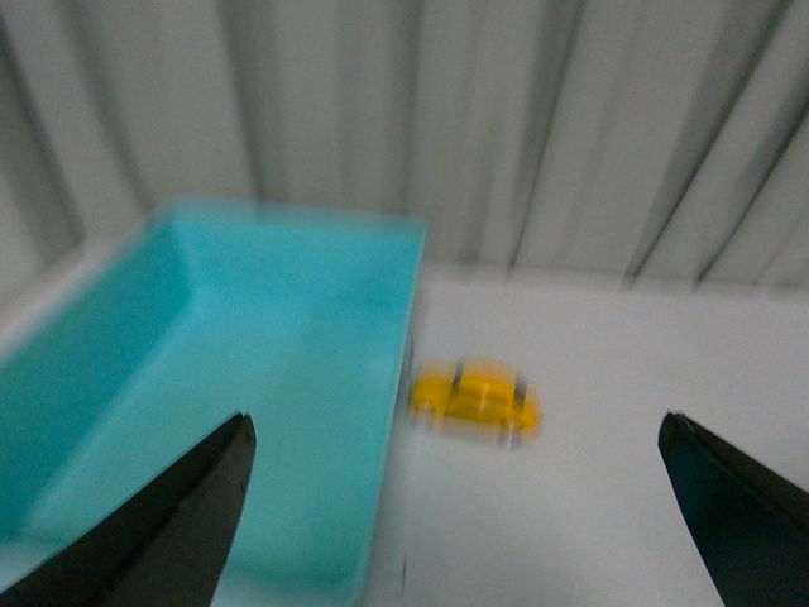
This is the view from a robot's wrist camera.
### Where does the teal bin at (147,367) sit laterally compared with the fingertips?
9.2 in to the left

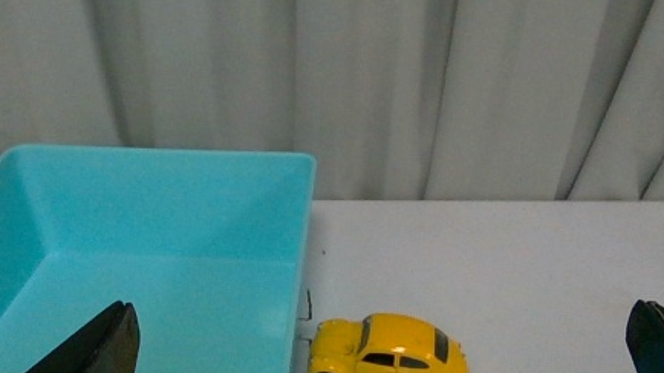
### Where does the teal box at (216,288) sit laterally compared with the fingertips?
3.6 in to the left

